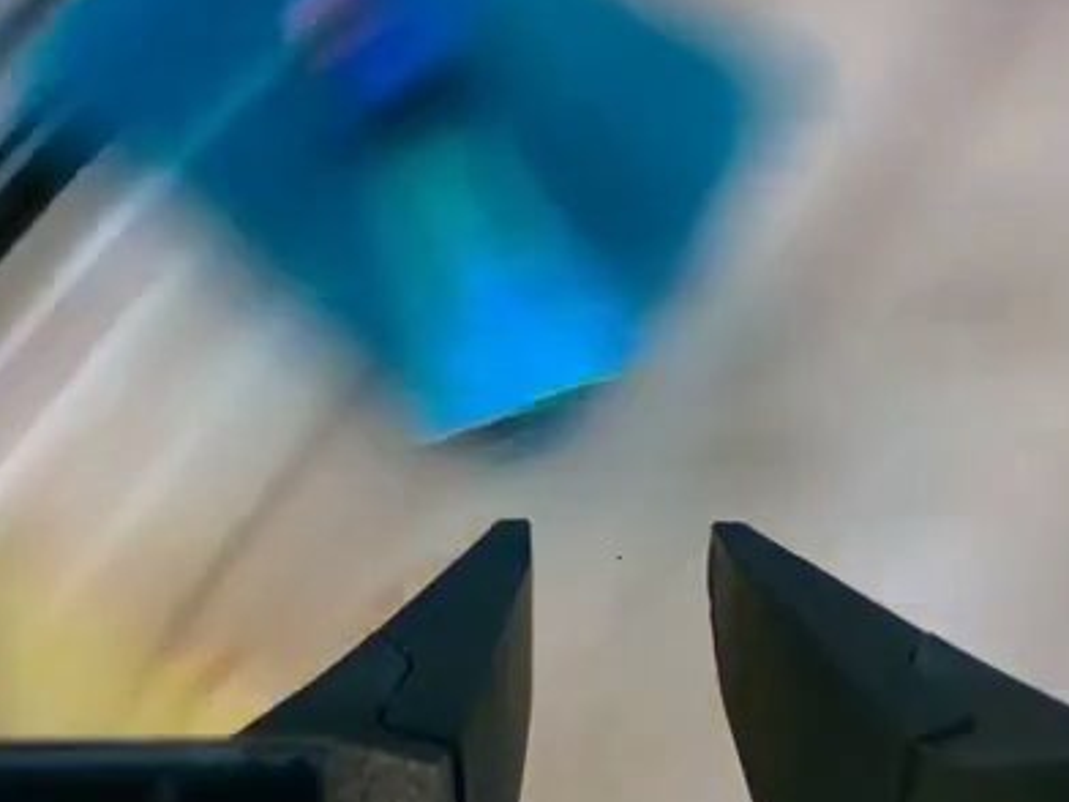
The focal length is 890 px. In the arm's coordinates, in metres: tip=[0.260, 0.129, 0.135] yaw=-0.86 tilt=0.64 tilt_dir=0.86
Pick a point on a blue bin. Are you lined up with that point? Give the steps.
Blue bin: at (481, 205)
Spot straight below the gripper: (641, 616)
Gap right in the picture ≈ -0.046 m
Gap up in the picture ≈ 0.125 m
Picture right, in the arm's axes = (cos(yaw), sin(yaw)) = (cos(-0.86), sin(-0.86)) = (0.652, -0.758)
Picture up, in the arm's axes = (-sin(yaw), cos(yaw)) = (0.758, 0.652)
Move = gap right × picture right + gap up × picture up = -0.046 × (0.652, -0.758) + 0.125 × (0.758, 0.652) = (0.065, 0.116) m
Goal = tip + move = (0.260, 0.129) + (0.065, 0.116) = (0.325, 0.245) m
Distance to move = √(0.065² + 0.116²) = 0.133 m
Lined up (within 0.02 m)? 0.133 ≥ 0.02, so no
